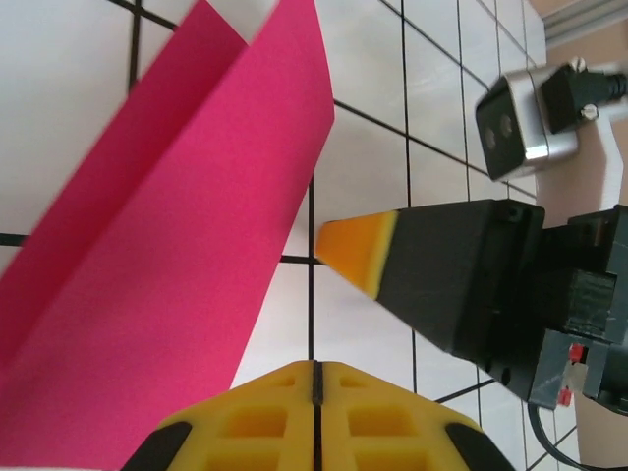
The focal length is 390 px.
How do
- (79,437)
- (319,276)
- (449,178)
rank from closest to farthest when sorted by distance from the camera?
(79,437), (319,276), (449,178)

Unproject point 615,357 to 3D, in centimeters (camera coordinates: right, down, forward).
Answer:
(10.7, 4.3, 13.7)

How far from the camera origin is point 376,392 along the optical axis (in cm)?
7.4

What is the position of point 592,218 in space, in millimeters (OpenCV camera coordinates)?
(94, -6, 130)

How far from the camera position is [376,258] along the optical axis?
148mm

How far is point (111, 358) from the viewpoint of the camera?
0.402 ft

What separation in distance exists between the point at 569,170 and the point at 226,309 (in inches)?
6.03

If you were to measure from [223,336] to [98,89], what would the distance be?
109 millimetres

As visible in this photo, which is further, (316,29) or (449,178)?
(449,178)

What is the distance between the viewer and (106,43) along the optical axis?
15.2 cm

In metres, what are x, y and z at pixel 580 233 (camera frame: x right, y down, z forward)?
(0.091, -0.001, 0.132)

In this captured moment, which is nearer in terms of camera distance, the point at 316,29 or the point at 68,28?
the point at 68,28

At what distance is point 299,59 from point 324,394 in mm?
141

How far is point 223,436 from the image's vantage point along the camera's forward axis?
63 millimetres

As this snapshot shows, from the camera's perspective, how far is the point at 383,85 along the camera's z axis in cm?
28.3

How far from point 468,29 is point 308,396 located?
0.439 meters

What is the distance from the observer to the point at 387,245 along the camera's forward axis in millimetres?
147

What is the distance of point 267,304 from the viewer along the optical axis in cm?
19.3

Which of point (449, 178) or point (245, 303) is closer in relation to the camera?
point (245, 303)

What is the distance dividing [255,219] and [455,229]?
7.9 cm

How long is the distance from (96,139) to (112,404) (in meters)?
0.096

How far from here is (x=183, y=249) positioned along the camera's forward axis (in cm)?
13.5

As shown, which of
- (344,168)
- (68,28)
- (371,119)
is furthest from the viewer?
(371,119)
